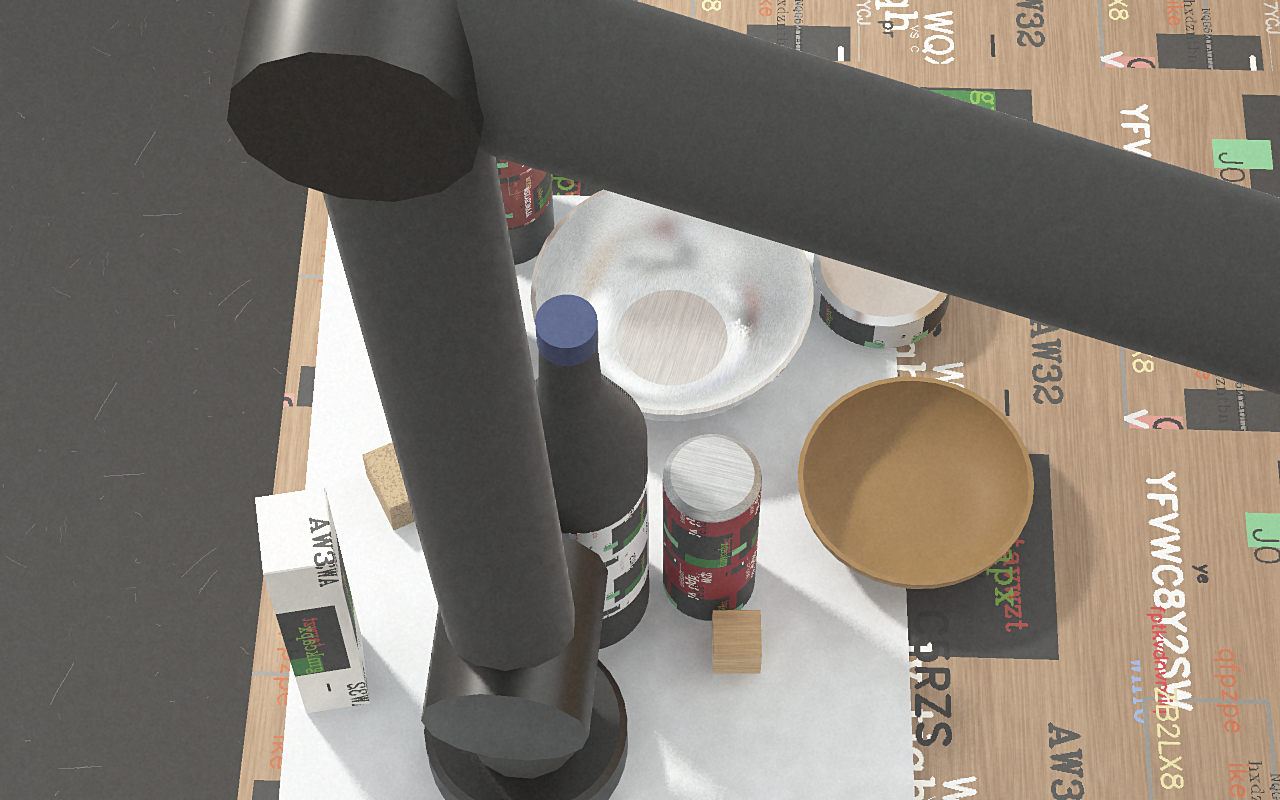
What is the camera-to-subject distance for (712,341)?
5.197 ft

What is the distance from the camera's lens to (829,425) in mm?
1528

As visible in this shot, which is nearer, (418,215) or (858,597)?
(418,215)

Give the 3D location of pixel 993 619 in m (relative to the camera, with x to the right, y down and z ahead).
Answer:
(0.203, 0.126, 1.498)

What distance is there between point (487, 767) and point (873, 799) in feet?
0.704

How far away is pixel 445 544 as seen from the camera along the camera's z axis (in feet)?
3.850

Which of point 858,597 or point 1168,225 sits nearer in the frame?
point 1168,225

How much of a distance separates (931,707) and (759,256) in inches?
11.75

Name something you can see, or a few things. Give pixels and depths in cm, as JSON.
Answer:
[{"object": "box", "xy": [312, 598], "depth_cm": 134.6}]

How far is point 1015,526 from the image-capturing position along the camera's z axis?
1.494 metres

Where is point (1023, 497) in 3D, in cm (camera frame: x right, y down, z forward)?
(22.1, 5.6, 150.2)

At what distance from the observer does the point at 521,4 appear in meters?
0.865

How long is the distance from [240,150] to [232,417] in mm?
299

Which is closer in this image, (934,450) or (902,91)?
(902,91)

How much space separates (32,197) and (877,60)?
1117 millimetres

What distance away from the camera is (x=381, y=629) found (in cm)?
149.6

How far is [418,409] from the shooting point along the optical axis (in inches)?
41.91

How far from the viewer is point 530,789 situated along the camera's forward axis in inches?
55.54
